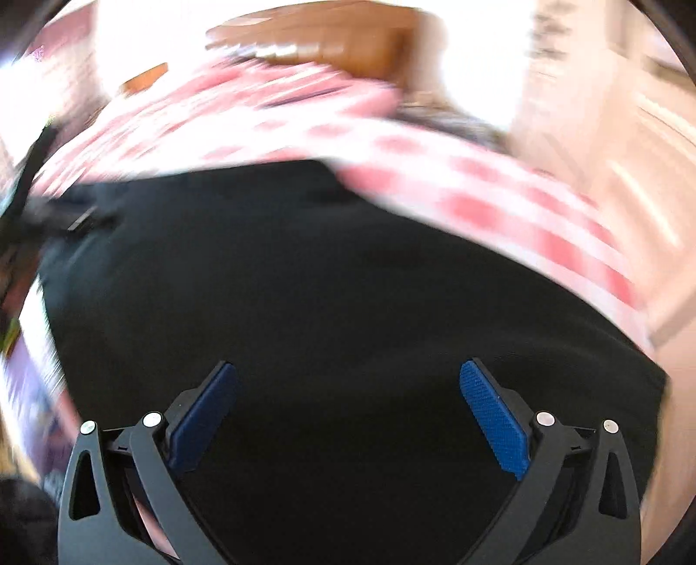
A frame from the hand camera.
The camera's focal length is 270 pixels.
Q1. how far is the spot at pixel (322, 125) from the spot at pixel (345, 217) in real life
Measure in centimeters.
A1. 27.2

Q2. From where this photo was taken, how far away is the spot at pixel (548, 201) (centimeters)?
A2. 27.7

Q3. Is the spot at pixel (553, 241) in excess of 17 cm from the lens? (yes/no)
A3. yes

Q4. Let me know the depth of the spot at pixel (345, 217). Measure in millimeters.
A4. 196

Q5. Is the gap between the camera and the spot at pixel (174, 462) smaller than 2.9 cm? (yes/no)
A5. no

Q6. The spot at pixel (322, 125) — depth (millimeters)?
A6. 369

